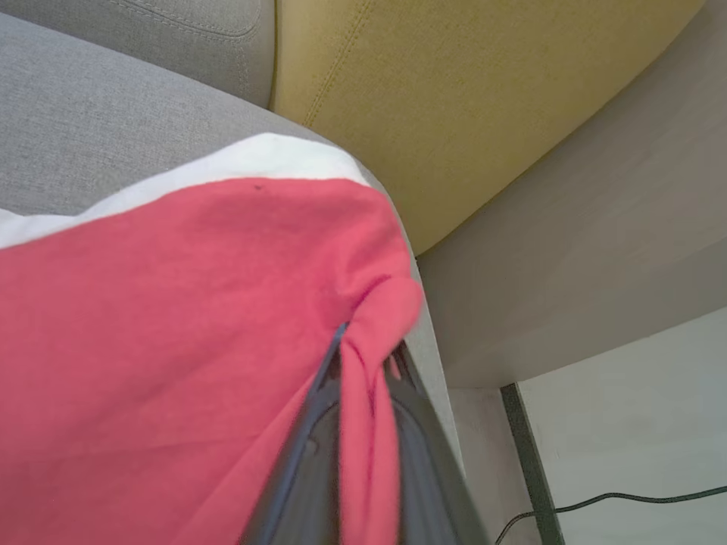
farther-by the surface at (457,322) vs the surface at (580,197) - 137 millimeters
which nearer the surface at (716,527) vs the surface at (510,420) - the surface at (716,527)
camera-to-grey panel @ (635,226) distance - 388 millimeters
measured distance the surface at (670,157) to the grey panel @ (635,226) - 72 millimeters
